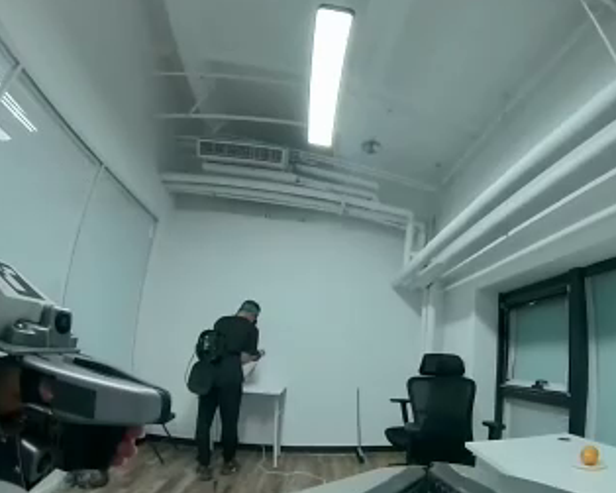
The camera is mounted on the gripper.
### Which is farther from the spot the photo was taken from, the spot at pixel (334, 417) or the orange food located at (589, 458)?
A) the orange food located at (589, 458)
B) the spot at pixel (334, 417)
B

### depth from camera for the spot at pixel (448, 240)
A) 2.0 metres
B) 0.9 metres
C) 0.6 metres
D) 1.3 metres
A

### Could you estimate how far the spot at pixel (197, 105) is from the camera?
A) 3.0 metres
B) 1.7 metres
A

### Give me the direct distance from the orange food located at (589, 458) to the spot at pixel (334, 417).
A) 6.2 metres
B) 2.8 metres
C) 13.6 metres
B

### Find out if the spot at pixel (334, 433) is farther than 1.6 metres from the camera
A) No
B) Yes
B

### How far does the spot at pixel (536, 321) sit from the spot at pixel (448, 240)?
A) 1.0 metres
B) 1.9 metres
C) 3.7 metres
A

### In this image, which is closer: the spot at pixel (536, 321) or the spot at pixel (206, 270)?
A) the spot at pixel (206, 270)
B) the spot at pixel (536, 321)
B

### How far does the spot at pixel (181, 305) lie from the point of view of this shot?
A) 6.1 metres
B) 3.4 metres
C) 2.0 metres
B

